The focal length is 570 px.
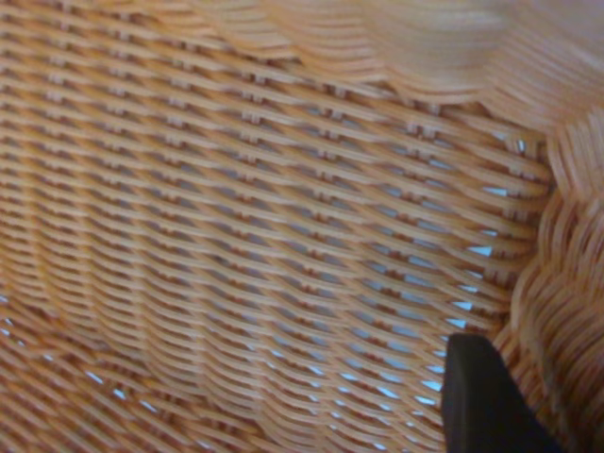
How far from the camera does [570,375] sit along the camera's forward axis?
118 millimetres

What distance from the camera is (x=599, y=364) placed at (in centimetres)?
11.5
